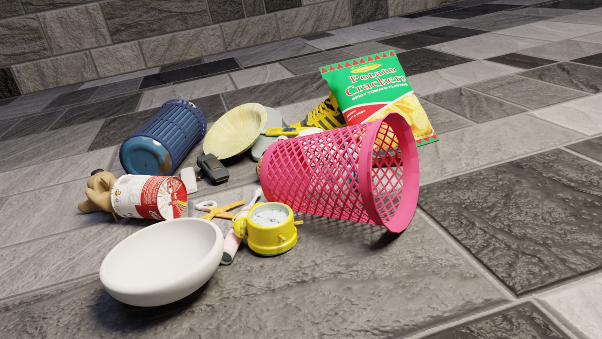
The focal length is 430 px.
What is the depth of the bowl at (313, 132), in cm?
98.9
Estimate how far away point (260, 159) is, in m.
0.931
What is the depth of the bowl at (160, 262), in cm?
63.5
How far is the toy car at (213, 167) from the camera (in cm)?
97.7
